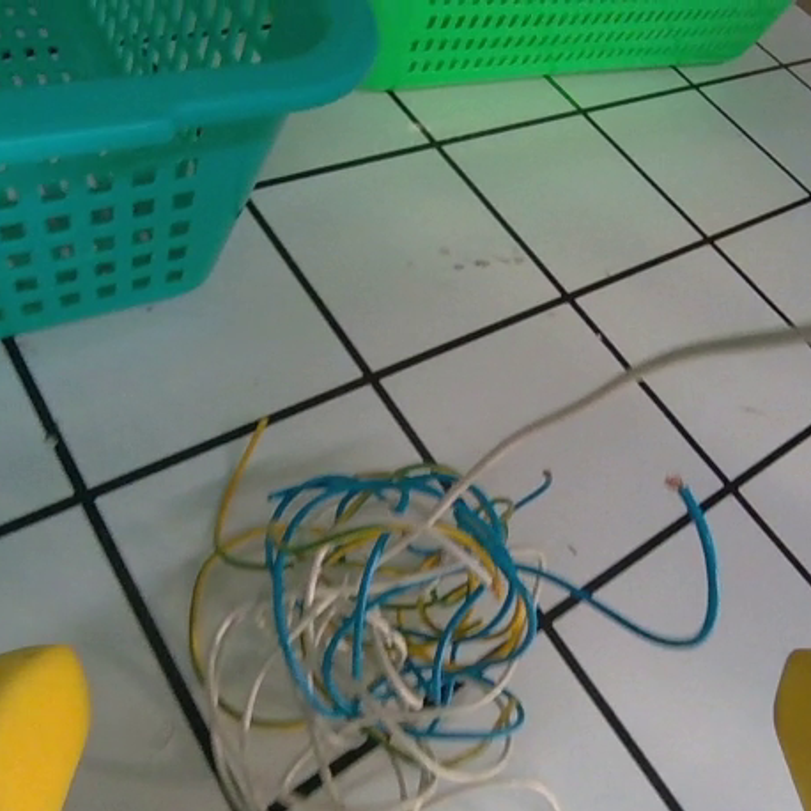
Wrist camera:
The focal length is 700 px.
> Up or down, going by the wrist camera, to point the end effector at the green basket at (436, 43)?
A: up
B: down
A: up
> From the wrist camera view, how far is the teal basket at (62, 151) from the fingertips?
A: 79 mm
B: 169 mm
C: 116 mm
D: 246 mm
C: 116 mm
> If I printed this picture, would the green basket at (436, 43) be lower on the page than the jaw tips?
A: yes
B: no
B: no
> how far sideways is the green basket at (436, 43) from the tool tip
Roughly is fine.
right by 4 mm
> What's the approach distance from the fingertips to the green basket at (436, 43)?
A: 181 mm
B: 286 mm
B: 286 mm
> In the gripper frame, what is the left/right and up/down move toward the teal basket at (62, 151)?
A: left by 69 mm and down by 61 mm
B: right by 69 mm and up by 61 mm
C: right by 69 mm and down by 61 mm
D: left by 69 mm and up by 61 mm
D: left by 69 mm and up by 61 mm
